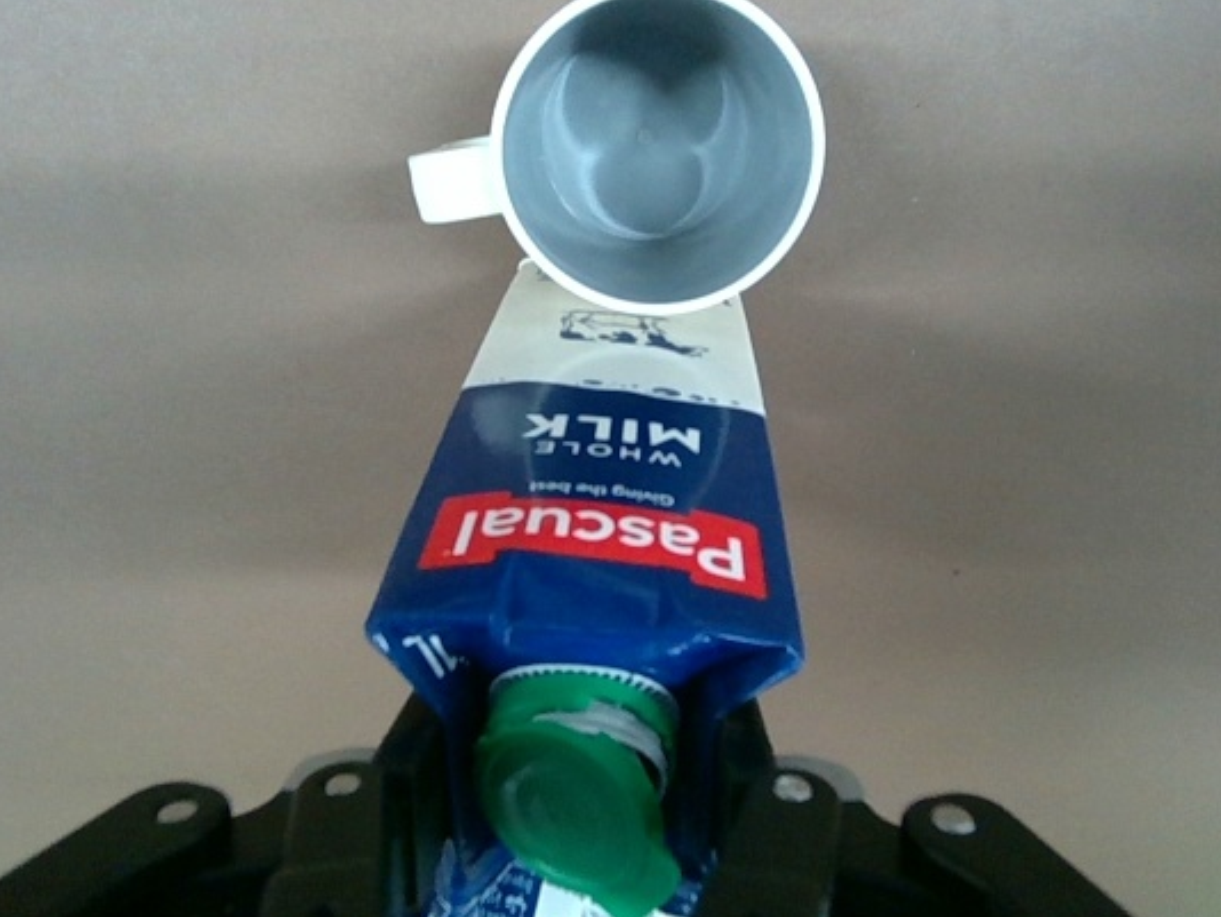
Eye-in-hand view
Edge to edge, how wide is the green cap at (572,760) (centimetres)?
About 2.7 cm
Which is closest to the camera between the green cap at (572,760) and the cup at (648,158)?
The green cap
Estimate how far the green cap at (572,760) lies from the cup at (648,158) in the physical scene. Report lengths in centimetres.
About 22.8 cm
